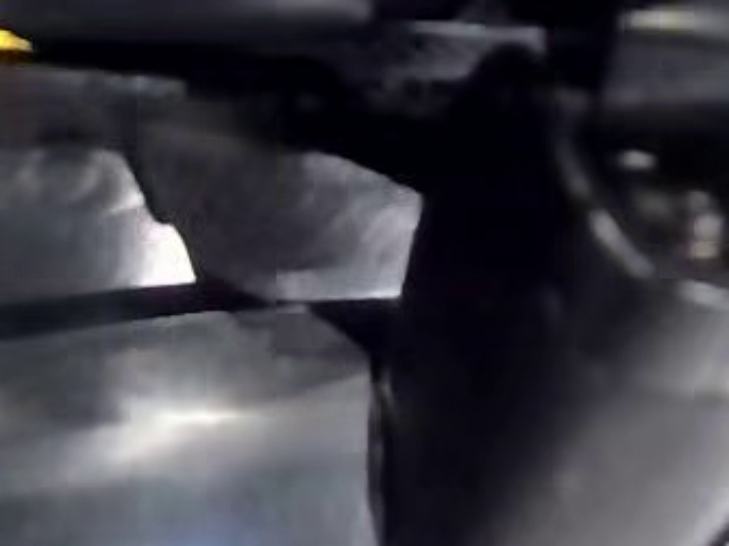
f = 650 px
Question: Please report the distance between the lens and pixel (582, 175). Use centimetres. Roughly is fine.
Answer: 5

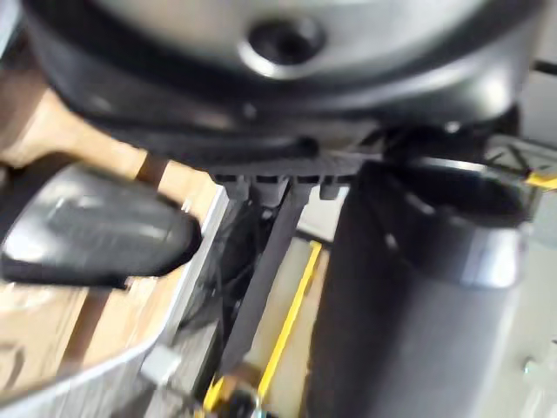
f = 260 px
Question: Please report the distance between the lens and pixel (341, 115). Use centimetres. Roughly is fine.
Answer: 4

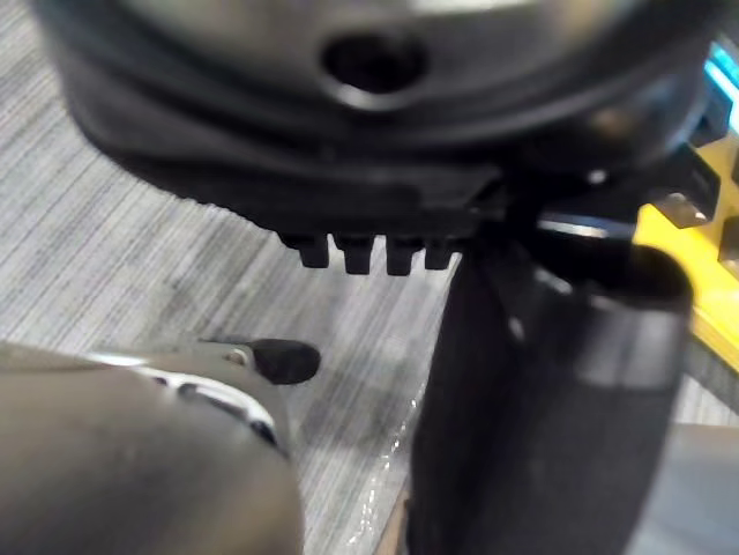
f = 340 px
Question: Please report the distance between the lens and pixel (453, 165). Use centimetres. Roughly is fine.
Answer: 5

